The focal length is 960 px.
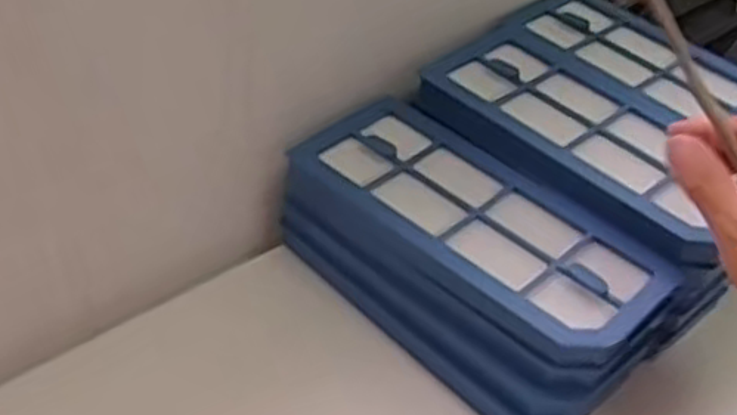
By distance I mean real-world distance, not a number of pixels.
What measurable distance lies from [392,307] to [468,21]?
195 millimetres

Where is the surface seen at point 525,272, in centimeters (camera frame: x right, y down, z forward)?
(8.1, 3.4, 49.5)

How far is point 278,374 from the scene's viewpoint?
536 millimetres

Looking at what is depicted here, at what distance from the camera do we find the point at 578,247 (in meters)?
0.512

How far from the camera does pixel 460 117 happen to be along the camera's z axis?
22.23 inches

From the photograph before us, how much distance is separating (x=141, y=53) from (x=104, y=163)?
0.060 meters

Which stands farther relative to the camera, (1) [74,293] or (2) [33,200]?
(1) [74,293]

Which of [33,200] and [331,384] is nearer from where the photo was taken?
[33,200]

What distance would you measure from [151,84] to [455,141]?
0.179 m

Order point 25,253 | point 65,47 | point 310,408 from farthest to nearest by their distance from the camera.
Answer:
point 310,408 → point 25,253 → point 65,47

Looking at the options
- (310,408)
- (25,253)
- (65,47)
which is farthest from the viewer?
(310,408)

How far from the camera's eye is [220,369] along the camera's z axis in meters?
0.538

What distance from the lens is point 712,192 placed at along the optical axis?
40.8 cm

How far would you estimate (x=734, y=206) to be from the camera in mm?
401

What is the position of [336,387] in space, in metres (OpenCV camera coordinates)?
(-0.018, 0.099, 0.530)

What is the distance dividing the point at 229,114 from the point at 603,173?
205mm

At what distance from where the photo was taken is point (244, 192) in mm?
554

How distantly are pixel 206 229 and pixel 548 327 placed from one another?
20.6cm

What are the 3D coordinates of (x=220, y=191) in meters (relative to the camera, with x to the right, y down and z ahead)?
(-0.083, -0.009, 0.543)

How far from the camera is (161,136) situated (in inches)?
19.58

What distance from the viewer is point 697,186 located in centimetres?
41.2

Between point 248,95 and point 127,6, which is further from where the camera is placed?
point 248,95
